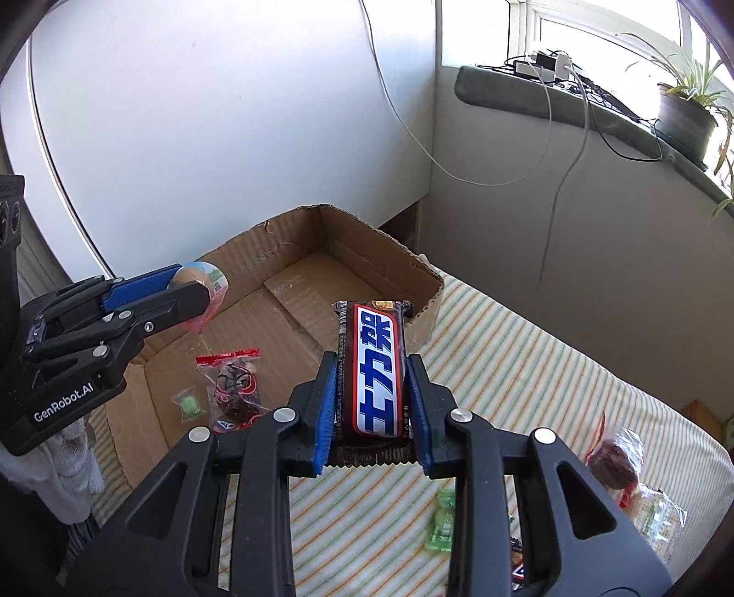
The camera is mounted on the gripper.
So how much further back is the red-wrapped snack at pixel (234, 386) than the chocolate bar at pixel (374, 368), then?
6.4 cm

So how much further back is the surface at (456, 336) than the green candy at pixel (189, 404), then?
5.5 cm

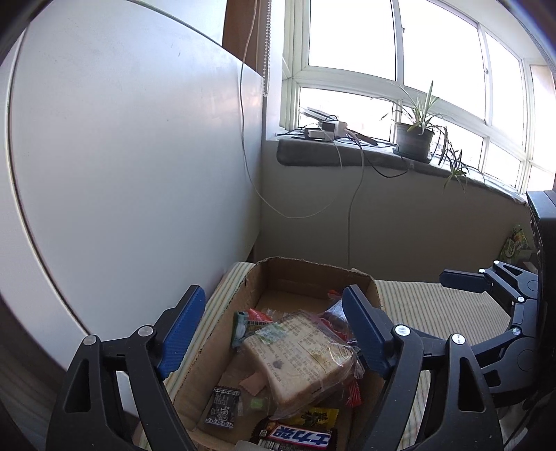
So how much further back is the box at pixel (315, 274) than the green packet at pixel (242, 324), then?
6.8 cm

